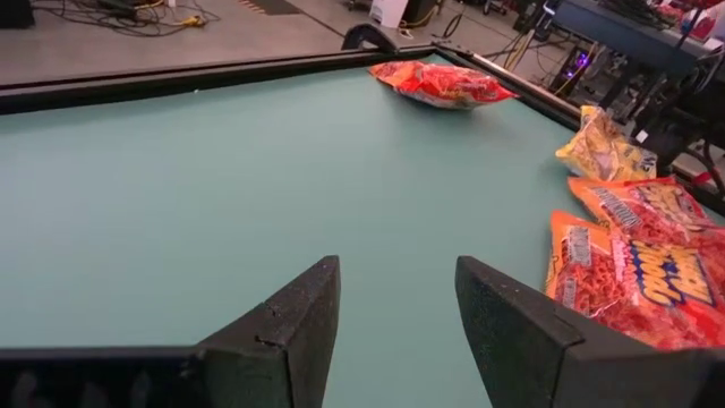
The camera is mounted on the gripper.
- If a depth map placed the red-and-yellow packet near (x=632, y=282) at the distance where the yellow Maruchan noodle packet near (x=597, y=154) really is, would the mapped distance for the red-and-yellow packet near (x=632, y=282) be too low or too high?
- Too high
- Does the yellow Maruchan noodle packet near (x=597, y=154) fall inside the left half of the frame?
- No
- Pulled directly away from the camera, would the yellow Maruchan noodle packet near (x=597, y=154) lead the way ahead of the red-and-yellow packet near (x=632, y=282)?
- Yes
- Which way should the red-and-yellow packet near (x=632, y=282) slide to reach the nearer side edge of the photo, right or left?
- Right
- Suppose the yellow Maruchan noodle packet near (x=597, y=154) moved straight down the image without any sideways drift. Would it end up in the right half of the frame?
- Yes
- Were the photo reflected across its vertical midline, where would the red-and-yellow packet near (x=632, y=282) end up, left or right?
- Left
